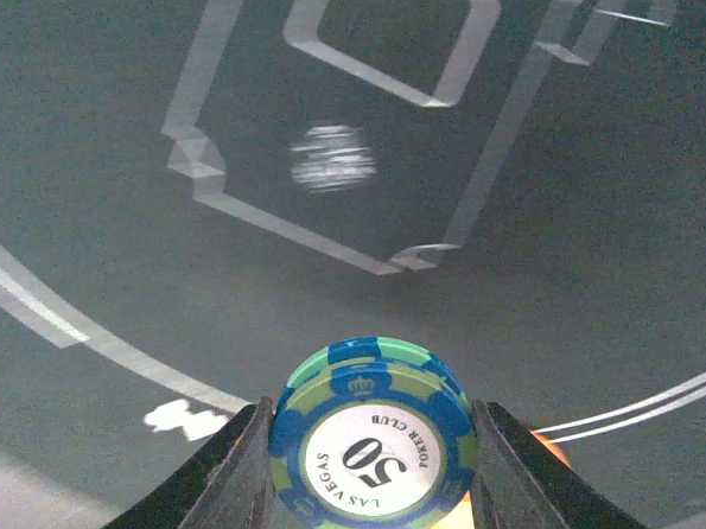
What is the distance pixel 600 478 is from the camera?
0.161 meters

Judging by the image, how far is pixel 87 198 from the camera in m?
0.132

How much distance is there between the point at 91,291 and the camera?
0.137m

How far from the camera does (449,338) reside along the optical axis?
5.80 inches

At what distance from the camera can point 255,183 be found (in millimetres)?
134

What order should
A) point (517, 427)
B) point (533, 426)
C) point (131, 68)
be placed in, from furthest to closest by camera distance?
point (533, 426)
point (131, 68)
point (517, 427)

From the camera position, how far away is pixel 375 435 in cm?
8.3

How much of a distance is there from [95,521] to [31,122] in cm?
12.7

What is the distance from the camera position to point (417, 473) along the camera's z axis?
8.5 cm

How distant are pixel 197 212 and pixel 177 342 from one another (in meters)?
0.040

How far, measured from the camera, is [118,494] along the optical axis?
0.150m

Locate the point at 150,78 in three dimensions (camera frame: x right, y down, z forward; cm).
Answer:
(-5.6, -5.1, 12.7)

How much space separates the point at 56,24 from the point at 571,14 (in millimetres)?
142

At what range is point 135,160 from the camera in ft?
0.430

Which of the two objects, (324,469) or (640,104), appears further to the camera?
(640,104)

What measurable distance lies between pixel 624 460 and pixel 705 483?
3.4 centimetres

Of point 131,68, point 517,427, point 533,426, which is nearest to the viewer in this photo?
point 517,427

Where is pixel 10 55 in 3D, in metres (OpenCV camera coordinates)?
(-0.092, -0.056, 0.124)

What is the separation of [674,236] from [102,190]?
0.175 m

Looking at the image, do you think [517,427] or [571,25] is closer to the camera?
[517,427]

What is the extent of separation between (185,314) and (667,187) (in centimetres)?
15.4

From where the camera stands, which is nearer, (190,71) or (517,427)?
(517,427)

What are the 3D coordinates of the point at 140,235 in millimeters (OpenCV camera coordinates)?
(-62, -8, 135)
